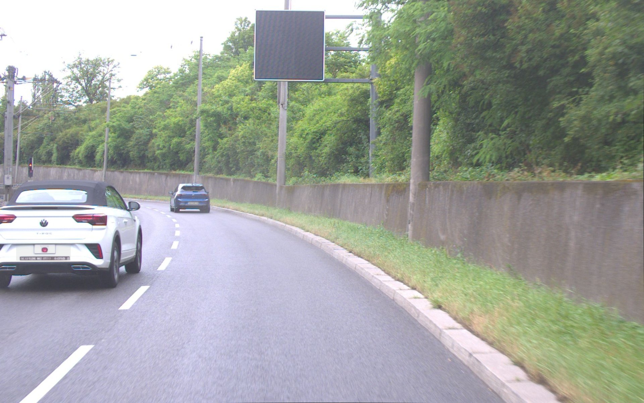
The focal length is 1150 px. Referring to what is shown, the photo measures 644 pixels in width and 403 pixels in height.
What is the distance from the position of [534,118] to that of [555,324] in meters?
10.3

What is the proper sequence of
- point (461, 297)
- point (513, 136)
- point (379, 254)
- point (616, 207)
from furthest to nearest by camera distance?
1. point (513, 136)
2. point (379, 254)
3. point (461, 297)
4. point (616, 207)

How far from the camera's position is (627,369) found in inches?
295

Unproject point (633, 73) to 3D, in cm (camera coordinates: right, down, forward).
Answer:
(401, -158, 1472)

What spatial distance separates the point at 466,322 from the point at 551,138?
8.96 m

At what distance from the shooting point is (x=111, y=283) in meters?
15.2

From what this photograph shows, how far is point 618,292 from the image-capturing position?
10.6 metres

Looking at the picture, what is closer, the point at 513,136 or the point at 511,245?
the point at 511,245

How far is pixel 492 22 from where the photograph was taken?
1711 cm

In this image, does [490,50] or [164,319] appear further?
[490,50]

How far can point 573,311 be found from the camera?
989 cm

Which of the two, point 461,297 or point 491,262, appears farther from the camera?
point 491,262

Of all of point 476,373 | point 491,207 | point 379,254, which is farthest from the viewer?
point 379,254

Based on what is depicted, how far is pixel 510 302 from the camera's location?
11.2m

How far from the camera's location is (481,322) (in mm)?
10767

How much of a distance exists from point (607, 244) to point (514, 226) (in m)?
4.02

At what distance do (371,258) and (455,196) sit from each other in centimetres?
192

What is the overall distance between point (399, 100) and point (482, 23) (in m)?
24.5

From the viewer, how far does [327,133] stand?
147 ft

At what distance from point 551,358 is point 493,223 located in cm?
852

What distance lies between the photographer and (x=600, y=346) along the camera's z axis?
8.56 m

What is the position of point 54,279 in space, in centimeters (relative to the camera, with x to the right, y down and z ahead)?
(-347, 107, 1502)

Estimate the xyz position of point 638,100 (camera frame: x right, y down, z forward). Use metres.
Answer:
(4.01, -1.21, 14.45)
